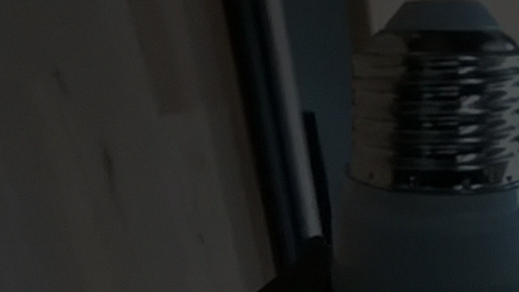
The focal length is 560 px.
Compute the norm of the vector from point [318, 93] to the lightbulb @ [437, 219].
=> Roughly 331 mm.
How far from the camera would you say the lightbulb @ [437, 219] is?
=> Depth: 72 mm.
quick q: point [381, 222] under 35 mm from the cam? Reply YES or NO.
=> NO
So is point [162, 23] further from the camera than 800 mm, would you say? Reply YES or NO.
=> NO
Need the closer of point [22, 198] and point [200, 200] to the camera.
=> I'd say point [22, 198].
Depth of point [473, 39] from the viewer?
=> About 73 mm.
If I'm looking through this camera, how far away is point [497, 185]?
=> It's 73 mm away.
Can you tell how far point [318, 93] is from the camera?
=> It's 398 mm away.
